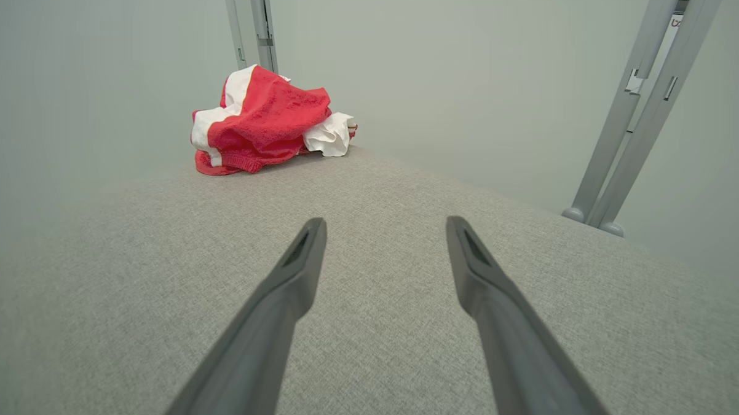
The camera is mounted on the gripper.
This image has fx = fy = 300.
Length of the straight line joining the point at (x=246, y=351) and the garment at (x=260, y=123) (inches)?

I'd say 14.8 in.

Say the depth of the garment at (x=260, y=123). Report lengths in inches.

That's 15.5 in.

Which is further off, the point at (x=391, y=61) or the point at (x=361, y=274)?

The point at (x=391, y=61) is farther.

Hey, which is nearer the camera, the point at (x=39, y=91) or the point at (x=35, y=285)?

The point at (x=35, y=285) is nearer.

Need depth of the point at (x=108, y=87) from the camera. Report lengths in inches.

Its depth is about 29.9 in.

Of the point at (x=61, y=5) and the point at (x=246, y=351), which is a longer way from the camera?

Probably the point at (x=61, y=5).

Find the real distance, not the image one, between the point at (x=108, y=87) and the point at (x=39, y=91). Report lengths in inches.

About 5.4 in apart.

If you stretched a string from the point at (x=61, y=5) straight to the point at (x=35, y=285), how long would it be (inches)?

Roughly 30.2 in.

